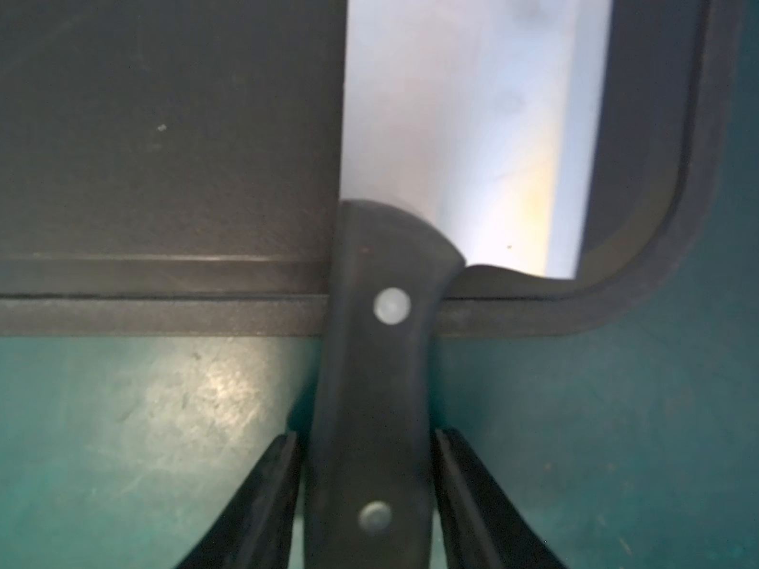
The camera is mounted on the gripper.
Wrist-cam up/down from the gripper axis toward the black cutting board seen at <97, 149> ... up
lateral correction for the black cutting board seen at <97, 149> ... left
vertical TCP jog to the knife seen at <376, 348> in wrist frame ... 0.041 m up
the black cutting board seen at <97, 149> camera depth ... 0.083 m
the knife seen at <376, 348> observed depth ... 0.076 m
